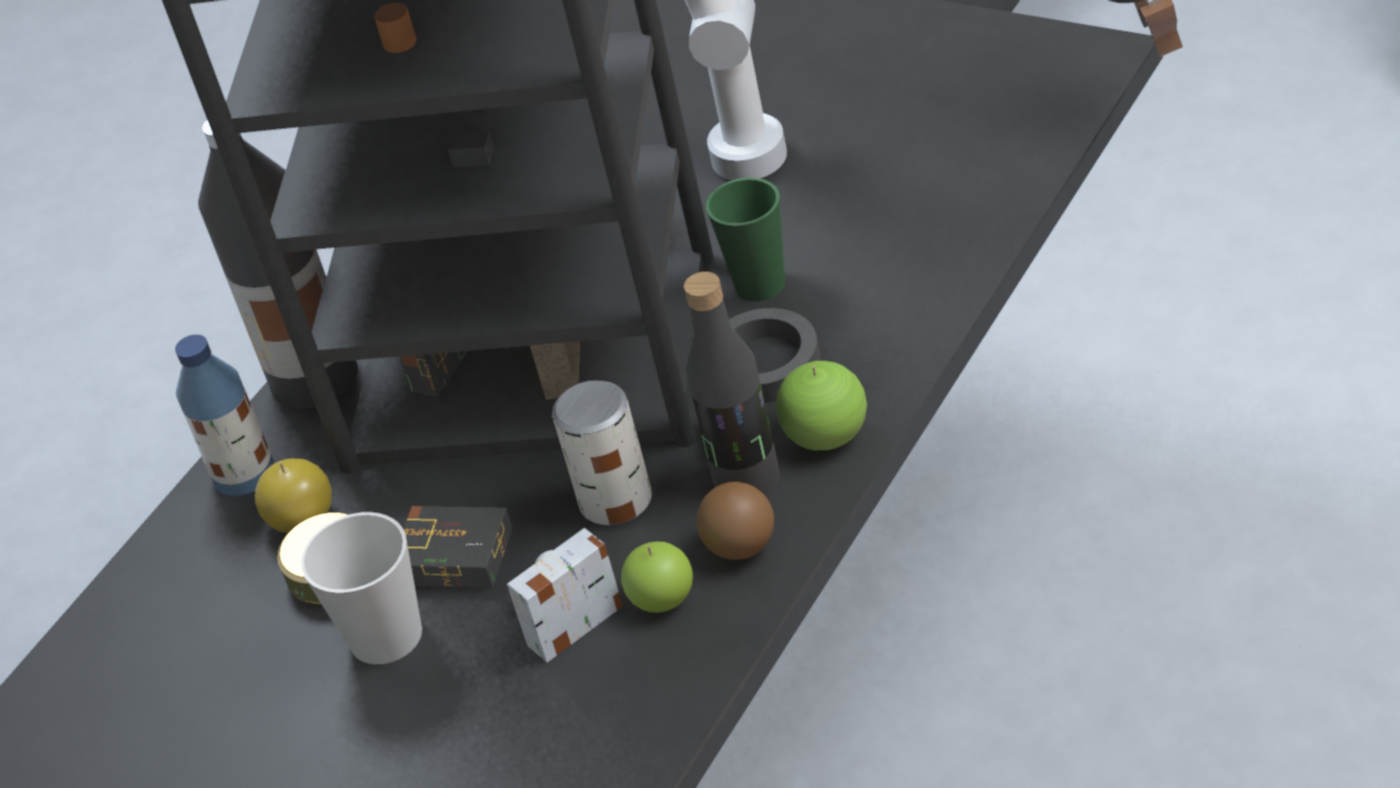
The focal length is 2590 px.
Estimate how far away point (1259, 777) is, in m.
2.834
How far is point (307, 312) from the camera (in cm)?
242.2
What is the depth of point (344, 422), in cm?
238.2
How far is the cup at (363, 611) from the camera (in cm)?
224.2
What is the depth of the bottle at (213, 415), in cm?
231.1
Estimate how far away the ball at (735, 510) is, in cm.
222.0
